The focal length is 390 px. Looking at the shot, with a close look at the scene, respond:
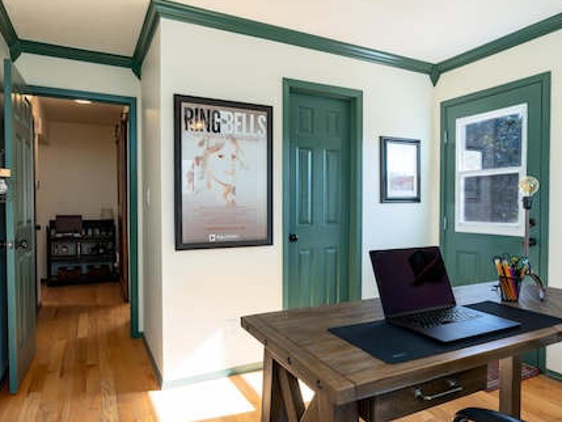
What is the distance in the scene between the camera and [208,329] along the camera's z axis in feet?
8.99

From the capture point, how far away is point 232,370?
282 cm

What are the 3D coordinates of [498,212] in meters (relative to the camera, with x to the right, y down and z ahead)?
(1.75, 0.02, 3.10)

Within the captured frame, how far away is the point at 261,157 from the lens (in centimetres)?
287

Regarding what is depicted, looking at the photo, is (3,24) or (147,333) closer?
(3,24)

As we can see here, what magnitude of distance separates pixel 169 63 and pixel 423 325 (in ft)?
7.38

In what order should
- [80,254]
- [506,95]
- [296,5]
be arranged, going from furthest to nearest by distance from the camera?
[80,254], [506,95], [296,5]

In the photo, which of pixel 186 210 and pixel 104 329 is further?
pixel 104 329

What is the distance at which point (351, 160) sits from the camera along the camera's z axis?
11.0 feet

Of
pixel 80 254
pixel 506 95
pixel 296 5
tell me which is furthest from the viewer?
pixel 80 254

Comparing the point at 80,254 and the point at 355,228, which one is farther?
the point at 80,254

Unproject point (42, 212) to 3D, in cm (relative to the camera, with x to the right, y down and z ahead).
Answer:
(-380, 3, 628)

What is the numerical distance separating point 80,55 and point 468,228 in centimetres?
361

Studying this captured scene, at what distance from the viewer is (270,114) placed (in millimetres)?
2892

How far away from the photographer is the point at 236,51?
110 inches

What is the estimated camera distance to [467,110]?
3.37 metres

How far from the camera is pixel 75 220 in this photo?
617 centimetres

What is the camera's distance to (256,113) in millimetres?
2845

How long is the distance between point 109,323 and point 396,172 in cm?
329

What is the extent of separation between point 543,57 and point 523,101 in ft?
1.05

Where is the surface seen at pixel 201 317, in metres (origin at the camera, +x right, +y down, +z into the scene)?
(-0.56, 0.75, 2.71)

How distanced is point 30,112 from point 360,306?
2916 mm

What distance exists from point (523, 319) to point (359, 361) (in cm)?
77
